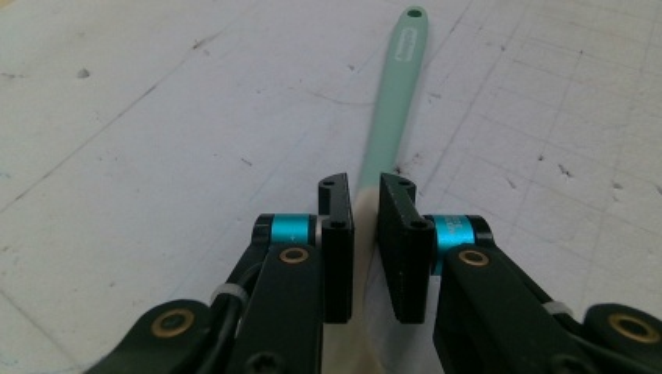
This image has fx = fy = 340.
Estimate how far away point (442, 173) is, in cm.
12.2
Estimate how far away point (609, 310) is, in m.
0.06
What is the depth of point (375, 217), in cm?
9.9
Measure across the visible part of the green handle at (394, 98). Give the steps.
Real size ≈ 1.3 cm
Endpoints: (379, 95), (409, 102)
Apparent size = √((409 − 379)² + (102 − 95)²) = 31 px
